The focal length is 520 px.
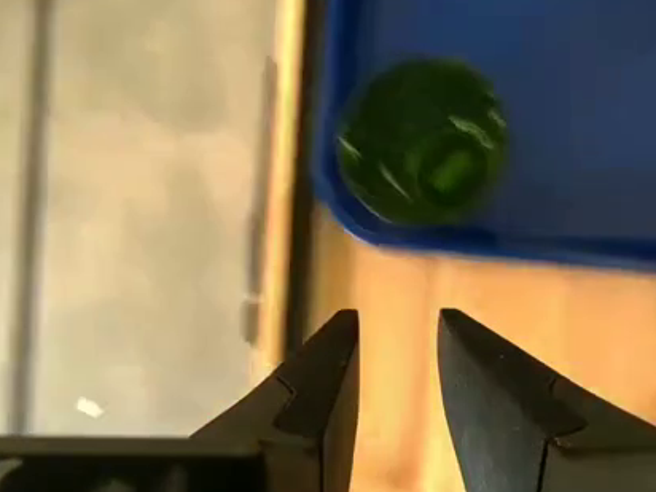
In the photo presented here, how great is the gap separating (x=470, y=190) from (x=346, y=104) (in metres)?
0.165

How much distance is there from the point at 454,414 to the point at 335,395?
33mm

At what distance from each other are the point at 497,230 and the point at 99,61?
157.6 centimetres

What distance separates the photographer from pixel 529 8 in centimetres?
35.0

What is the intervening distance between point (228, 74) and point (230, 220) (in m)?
0.401

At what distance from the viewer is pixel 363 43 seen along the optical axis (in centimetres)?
39.4

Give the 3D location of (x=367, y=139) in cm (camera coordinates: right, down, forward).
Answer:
(2.2, -5.9, 28.5)

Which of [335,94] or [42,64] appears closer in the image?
[335,94]

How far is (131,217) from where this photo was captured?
1545 mm

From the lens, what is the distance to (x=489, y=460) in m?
0.077

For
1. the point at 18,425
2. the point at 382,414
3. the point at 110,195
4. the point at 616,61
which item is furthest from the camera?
the point at 18,425

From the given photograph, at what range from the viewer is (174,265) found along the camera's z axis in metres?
1.489

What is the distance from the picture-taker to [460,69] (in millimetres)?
261

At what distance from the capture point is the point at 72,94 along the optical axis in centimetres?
163.2

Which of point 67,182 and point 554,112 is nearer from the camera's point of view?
point 554,112

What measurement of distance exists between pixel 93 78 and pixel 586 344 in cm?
164.6

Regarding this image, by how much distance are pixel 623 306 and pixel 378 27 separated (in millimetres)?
266

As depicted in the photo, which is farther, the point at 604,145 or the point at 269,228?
the point at 269,228

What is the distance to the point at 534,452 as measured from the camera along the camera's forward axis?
0.203 ft

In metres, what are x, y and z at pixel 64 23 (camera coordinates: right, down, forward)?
(-0.820, -0.697, 1.644)

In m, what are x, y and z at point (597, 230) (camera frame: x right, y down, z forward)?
(0.181, -0.011, 0.334)

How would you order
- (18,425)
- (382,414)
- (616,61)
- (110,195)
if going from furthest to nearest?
(18,425), (110,195), (382,414), (616,61)

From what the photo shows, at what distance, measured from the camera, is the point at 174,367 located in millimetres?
1489
